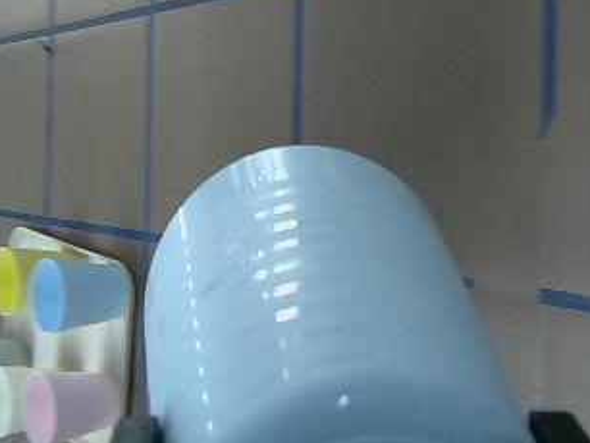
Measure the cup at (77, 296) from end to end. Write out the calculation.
True size ≈ 10.0 cm
Endpoints: (33, 296), (130, 296)
Size in the image = 130 - 33 = 97 px
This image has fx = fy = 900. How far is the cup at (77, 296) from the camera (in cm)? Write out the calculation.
Depth = focal length * true size / size in the image = 900 * 10.0 / 97 = 92.8 cm
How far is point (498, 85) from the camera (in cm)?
59.6
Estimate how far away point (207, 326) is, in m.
0.15
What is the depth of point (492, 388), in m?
0.13
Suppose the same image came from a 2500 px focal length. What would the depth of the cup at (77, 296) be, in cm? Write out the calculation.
Depth = focal length * true size / size in the image = 2500 * 10.0 / 97 = 257.7 cm
